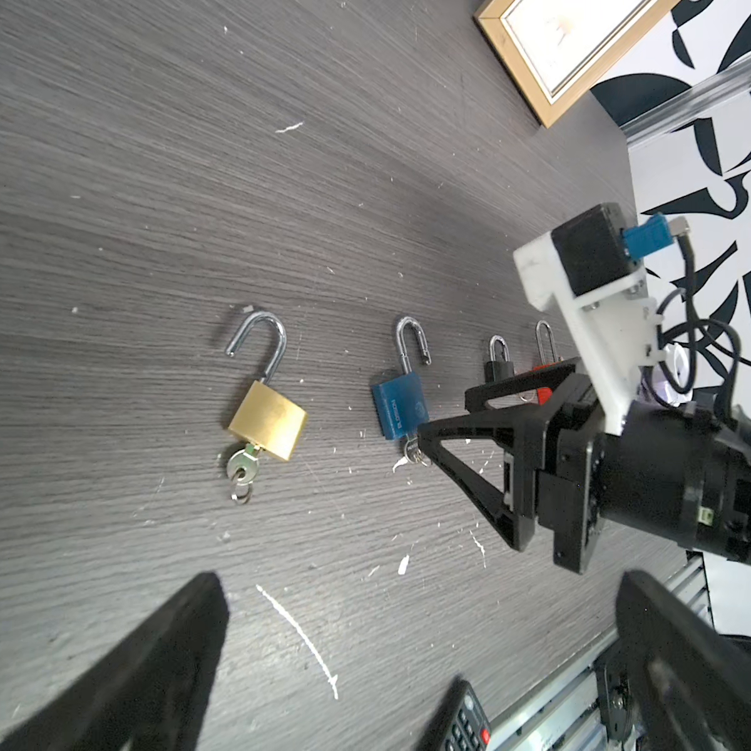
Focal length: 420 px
- If the photo were rotated 180 degrees, would the brass padlock @ (266,424) be to the left or right of the blue padlock @ (400,400)?
- Right.
- Mirror the photo across its vertical centre line. From the brass padlock @ (266,424), which way is the blue padlock @ (400,400) now, left or right?
- Left.
